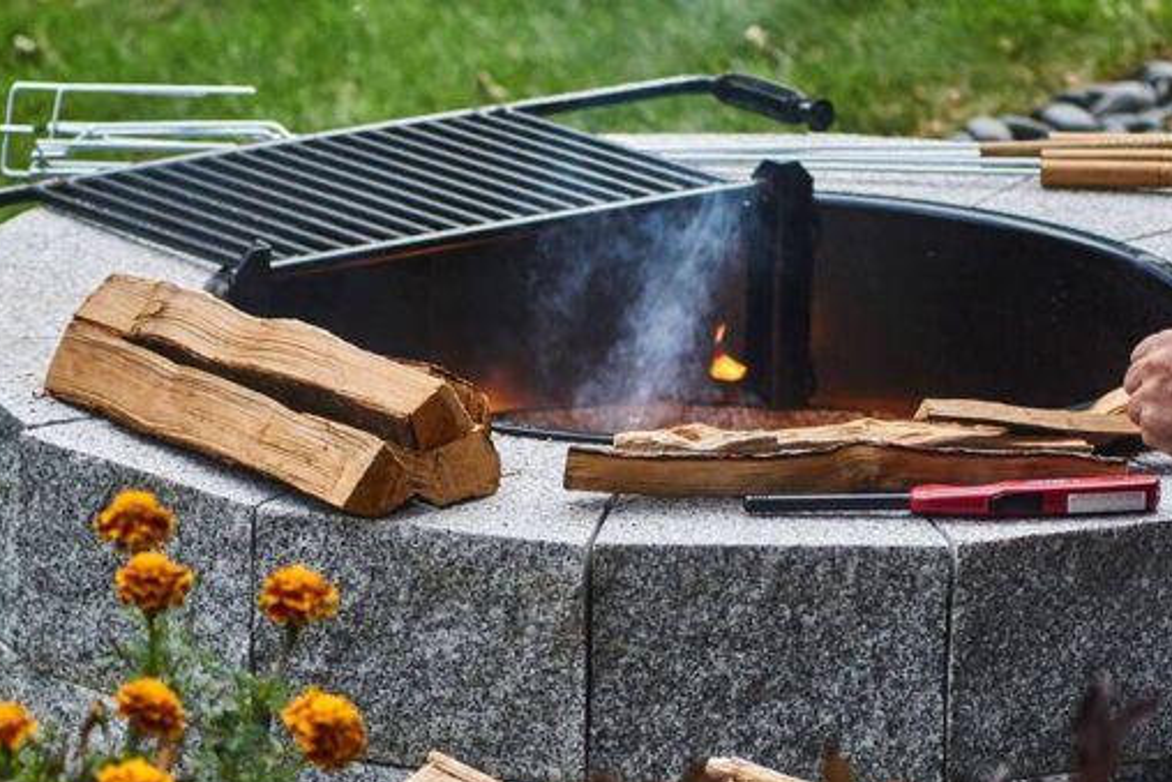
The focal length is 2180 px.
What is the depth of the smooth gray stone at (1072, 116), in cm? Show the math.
Opposite edges: (1038, 115), (1097, 120)
True span ≈ 19.2 cm
Span in the image = √((1097 − 1038)² + (120 − 115)²) = 59 px
Distance = focal length × true span ÷ span in the image = 2180 × 19.2 ÷ 59 = 709.4 cm
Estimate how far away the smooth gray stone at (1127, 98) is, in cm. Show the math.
Opposite edges: (1092, 100), (1157, 95)
True span ≈ 21.6 cm
Span in the image = √((1157 − 1092)² + (100 − 95)²) = 65 px
Distance = focal length × true span ÷ span in the image = 2180 × 21.6 ÷ 65 = 724.4 cm
